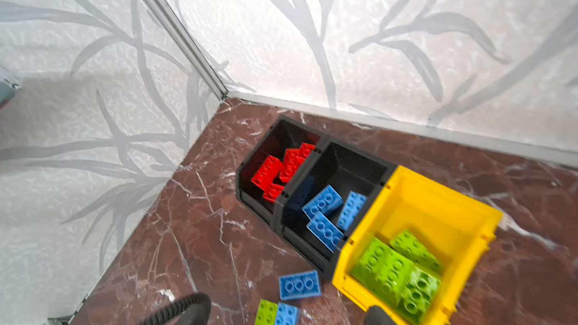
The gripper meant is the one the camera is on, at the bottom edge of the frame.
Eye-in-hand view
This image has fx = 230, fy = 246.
The side offset from the fingertips to the yellow bin at (436,202) works out to 20.6 centimetres to the right.
Ignoring sideways offset, the yellow bin at (436,202) is ahead of the fingertips along the approach axis by 20.8 centimetres.
